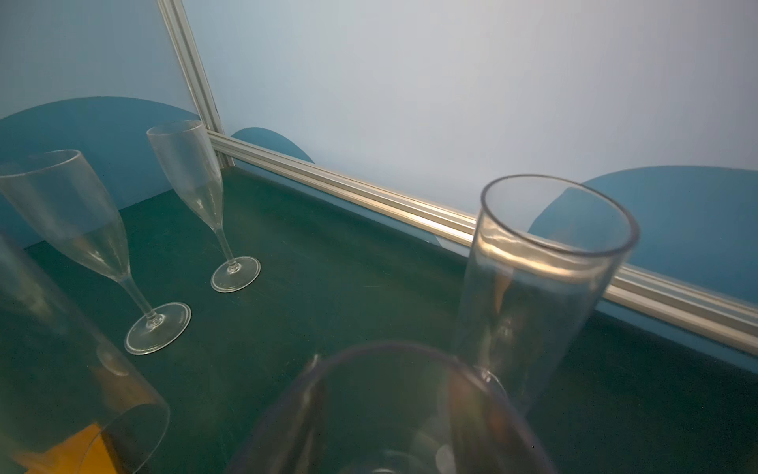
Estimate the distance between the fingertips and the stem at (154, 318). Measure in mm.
About 383 millimetres.
